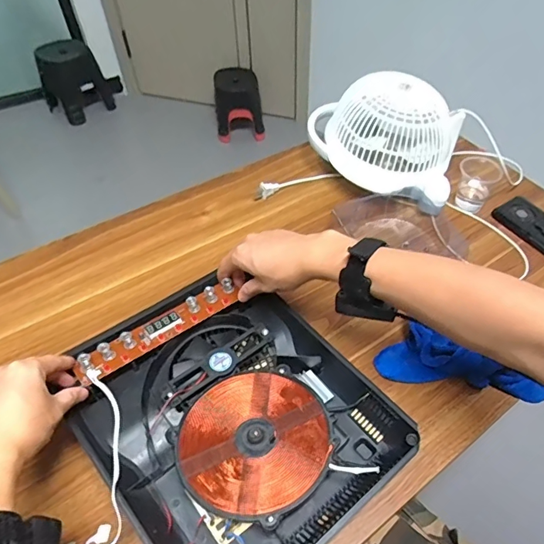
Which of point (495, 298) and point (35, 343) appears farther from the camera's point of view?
point (35, 343)

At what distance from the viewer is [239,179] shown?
0.854 metres

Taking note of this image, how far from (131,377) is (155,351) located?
0.139ft

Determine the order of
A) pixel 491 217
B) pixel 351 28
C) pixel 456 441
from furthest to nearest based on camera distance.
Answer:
pixel 351 28
pixel 491 217
pixel 456 441

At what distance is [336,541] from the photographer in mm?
436

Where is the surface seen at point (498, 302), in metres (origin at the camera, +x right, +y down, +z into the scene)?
(0.190, 0.026, 0.361)

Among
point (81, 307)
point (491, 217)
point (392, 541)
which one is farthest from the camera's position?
point (491, 217)

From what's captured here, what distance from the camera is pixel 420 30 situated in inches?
50.98

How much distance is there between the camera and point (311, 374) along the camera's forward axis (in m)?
0.527

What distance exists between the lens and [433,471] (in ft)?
1.569

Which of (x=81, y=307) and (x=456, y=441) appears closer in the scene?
(x=456, y=441)

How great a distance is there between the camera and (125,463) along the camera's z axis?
19.13 inches

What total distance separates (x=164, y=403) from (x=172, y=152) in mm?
2164

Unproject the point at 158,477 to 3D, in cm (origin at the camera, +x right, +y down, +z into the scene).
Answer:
(-11.7, 21.6, 47.4)

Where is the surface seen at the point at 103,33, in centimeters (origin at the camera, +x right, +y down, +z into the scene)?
(-80.4, -115.6, 253.7)

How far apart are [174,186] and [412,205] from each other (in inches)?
76.06

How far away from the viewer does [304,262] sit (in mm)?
489

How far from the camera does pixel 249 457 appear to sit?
45.2cm

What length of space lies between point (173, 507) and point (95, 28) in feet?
8.573

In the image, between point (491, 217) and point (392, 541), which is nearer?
point (392, 541)

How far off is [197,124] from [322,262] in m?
2.135

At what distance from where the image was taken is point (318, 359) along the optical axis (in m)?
0.530

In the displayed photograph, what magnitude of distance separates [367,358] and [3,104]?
7.934ft
